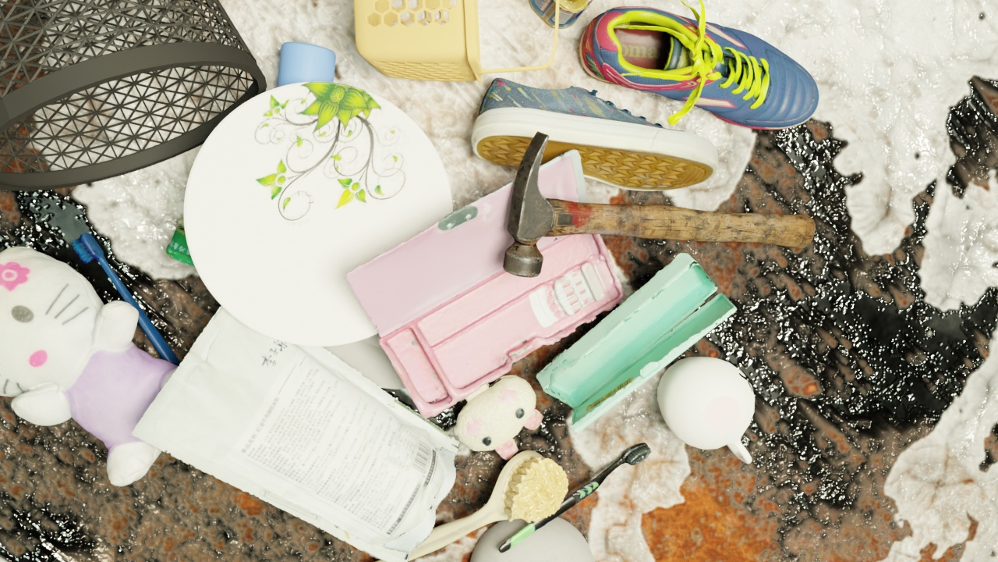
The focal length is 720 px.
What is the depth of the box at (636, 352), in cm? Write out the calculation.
Opposite edges: (563, 402), (710, 280)
Real size across the line of sight ≈ 17.9 cm
Size in the image = √((710 − 563)² + (402 − 280)²) = 191 px
Depth = focal length × real size / size in the image = 720 × 17.9 / 191 = 67.5 cm
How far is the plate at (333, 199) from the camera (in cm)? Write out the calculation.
Opposite edges: (184, 209), (452, 209)
Real size across the line of sight ≈ 23.7 cm
Size in the image = 452 − 184 = 268 px
Depth = focal length × real size / size in the image = 720 × 23.7 / 268 = 63.7 cm
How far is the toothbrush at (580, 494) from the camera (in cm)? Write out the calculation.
Opposite edges: (499, 546), (647, 446)
Real size across the line of sight ≈ 17.9 cm
Size in the image = √((647 − 499)² + (546 − 446)²) = 179 px
Depth = focal length × real size / size in the image = 720 × 17.9 / 179 = 72.0 cm
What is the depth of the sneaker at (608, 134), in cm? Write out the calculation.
Opposite edges: (476, 116), (717, 161)
Real size across the line of sight ≈ 22.7 cm
Size in the image = √((717 − 476)² + (161 − 116)²) = 245 px
Depth = focal length × real size / size in the image = 720 × 22.7 / 245 = 66.7 cm
